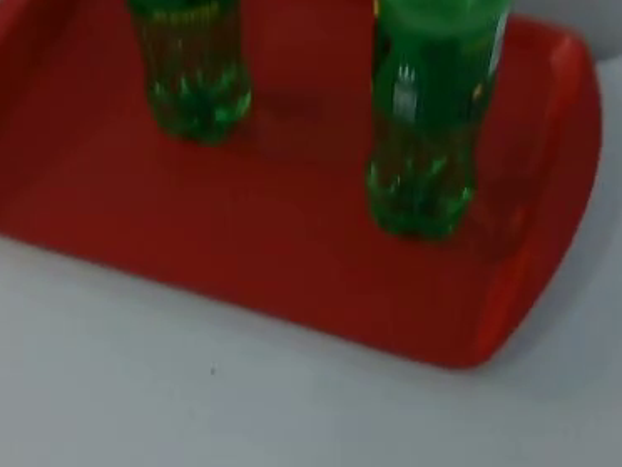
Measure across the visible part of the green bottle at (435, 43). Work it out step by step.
True span ≈ 5.7 cm
Opposite edges: (375, 41), (500, 47)
Span in pixels = √((500 - 375)² + (47 - 41)²) = 125 px
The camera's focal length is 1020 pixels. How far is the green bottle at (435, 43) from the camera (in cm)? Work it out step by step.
Depth = focal length × true span / span in pixels = 1020 × 5.7 / 125 = 46.5 cm
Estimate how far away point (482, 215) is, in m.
0.586
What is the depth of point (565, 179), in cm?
58.0
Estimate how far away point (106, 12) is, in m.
0.691
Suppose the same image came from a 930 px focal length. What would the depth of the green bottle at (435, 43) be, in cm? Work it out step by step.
Depth = focal length × true span / span in pixels = 930 × 5.7 / 125 = 42.4 cm
